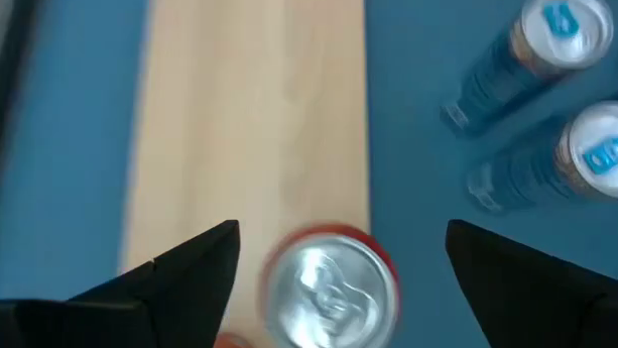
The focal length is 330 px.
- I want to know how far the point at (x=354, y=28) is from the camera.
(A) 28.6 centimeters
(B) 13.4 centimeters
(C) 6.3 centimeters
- A
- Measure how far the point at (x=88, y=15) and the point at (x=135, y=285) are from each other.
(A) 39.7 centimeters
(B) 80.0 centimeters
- A
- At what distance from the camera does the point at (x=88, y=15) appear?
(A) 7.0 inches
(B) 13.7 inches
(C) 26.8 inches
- B
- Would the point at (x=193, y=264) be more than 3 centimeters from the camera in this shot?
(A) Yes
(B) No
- A
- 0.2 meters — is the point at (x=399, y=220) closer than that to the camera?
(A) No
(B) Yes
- A
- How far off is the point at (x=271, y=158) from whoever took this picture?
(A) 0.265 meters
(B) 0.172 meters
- A
